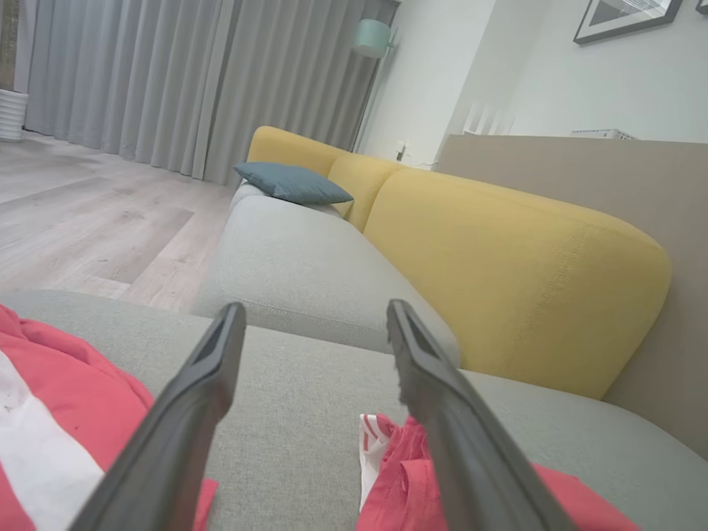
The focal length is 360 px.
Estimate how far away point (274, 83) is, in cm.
338.3
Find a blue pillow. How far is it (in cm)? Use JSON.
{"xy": [291, 183], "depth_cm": 172.5}
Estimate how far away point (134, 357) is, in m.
0.356
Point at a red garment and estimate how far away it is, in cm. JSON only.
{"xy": [387, 473], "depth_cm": 27.1}
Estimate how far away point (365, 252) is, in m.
1.156
